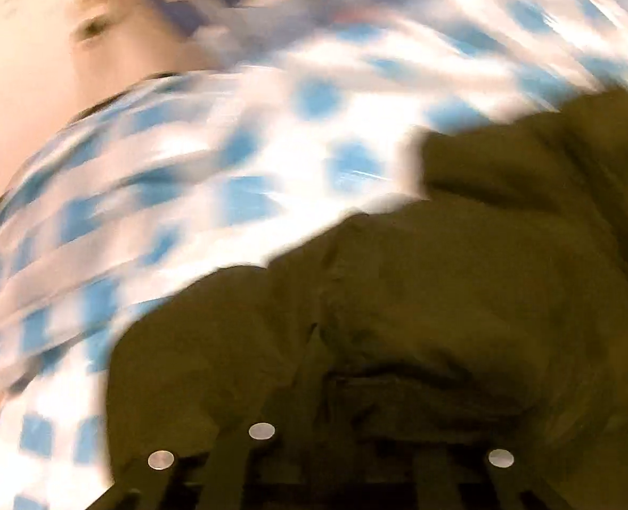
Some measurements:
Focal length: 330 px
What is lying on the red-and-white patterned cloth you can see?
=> The patterned cloth is blue and white, not red; a dark olive-brown crumpled item is on it.
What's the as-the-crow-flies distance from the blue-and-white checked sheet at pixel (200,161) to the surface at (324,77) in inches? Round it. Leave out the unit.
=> 7
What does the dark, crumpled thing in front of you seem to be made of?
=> Fabric
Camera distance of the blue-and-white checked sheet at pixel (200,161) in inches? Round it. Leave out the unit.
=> 14
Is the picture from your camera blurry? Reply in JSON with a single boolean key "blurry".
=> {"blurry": true}
